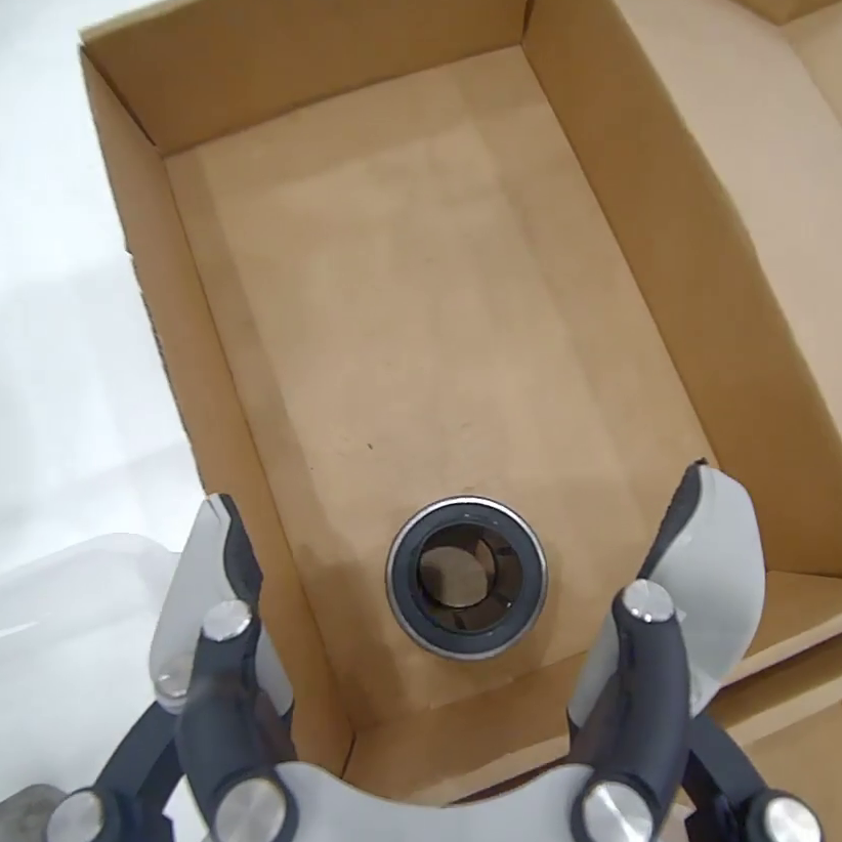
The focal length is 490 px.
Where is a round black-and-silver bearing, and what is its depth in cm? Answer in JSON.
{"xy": [466, 566], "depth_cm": 21.4}
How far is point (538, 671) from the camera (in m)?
0.213
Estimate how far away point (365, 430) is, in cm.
22.7
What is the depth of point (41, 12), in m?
0.257
